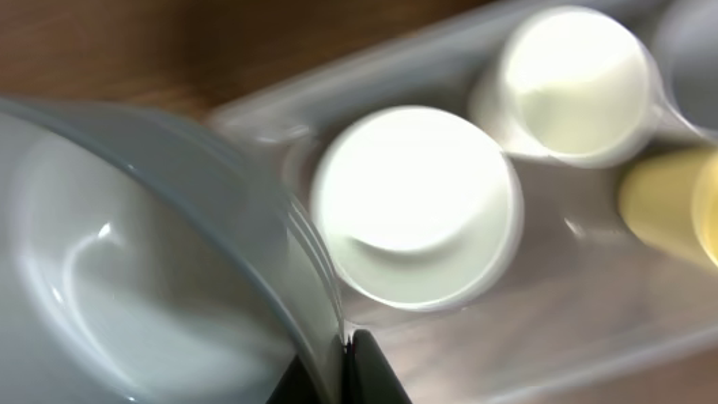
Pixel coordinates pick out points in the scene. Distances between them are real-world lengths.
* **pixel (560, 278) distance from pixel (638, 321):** 66 millimetres.
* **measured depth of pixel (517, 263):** 323 millimetres.
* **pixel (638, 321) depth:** 330 millimetres.
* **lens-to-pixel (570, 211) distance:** 322 millimetres.
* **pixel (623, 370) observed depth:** 332 millimetres.
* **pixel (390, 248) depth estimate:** 306 millimetres.
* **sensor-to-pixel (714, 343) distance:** 334 millimetres.
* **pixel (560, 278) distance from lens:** 325 millimetres.
